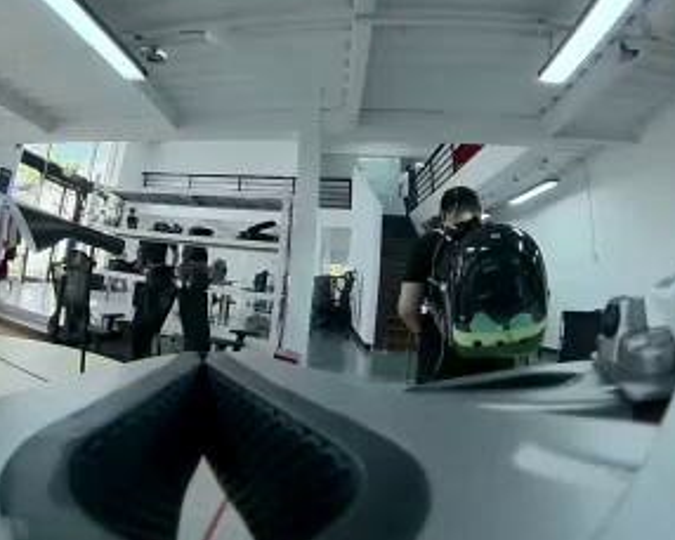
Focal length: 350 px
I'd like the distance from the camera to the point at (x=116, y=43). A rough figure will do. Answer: 135cm.
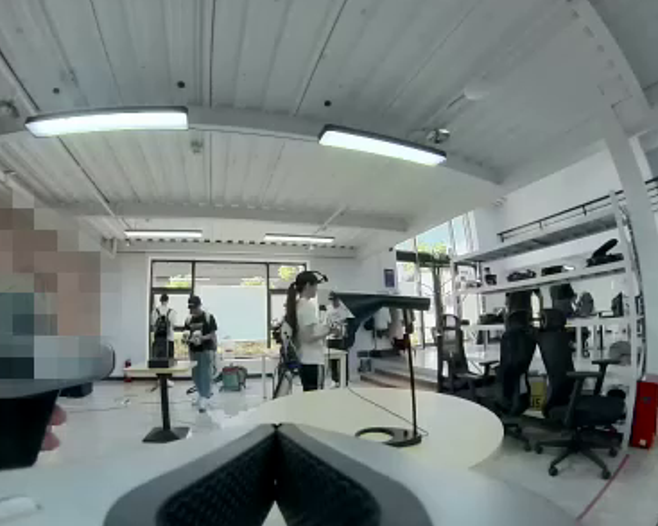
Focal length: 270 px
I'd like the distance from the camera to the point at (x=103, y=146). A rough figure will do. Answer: 171cm.
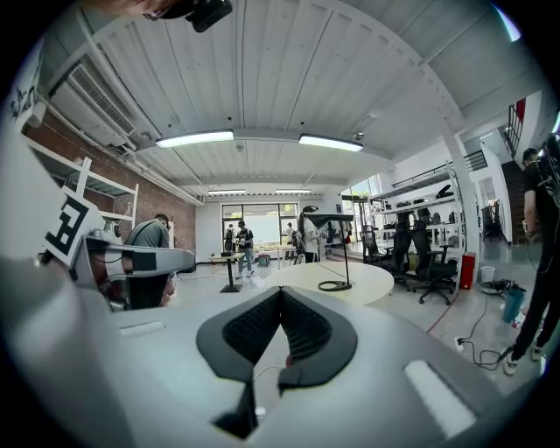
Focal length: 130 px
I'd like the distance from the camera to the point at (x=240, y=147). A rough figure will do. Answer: 199cm.
